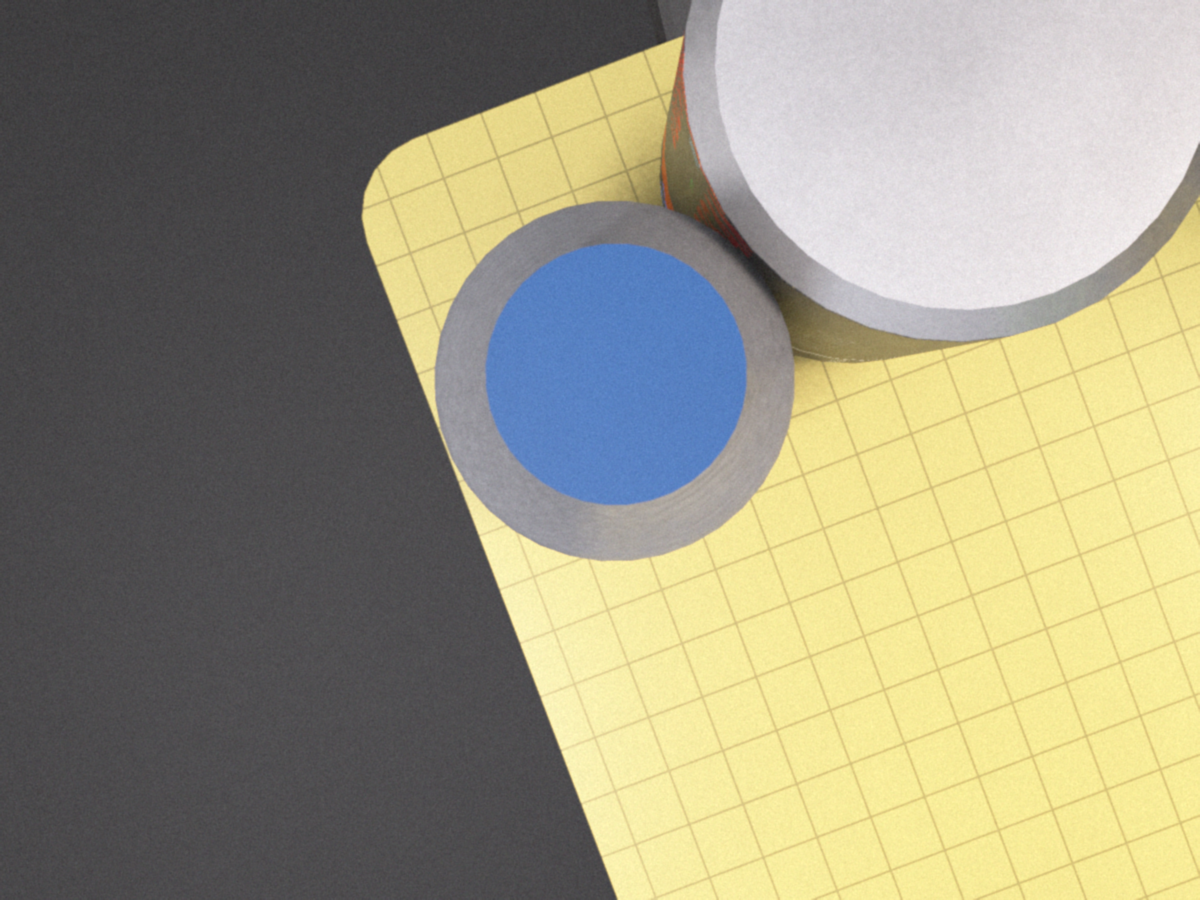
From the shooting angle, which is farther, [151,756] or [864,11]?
[151,756]

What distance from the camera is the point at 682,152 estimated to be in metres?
0.248

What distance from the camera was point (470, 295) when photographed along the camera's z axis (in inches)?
9.06

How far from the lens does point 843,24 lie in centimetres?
22.2

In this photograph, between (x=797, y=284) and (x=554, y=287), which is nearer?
(x=554, y=287)

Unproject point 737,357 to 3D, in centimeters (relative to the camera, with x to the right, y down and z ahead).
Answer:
(1.6, -1.1, 19.2)

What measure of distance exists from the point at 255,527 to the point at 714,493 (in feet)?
3.174

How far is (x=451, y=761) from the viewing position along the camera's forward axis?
1160 millimetres

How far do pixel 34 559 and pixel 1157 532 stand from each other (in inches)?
38.04

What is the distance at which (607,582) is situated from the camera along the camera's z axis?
33.4 cm

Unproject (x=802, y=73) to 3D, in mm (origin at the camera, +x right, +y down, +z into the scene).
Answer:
(27, -50, 223)

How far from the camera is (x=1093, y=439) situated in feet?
1.094

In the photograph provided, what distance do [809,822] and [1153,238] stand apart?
0.154 metres

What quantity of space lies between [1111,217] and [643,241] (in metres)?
0.062

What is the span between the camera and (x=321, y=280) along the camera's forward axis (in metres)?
1.153

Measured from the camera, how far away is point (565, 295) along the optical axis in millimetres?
192

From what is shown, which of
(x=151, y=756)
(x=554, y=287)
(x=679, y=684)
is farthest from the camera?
(x=151, y=756)

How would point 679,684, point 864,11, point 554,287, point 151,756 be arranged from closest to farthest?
point 554,287
point 864,11
point 679,684
point 151,756

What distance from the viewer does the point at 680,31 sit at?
13.09 inches

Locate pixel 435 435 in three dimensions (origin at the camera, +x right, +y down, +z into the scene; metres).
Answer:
(-0.113, -0.010, 1.155)

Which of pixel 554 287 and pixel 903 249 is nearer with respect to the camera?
pixel 554 287

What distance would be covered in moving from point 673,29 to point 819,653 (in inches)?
5.01

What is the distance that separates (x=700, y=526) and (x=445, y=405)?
0.039 m
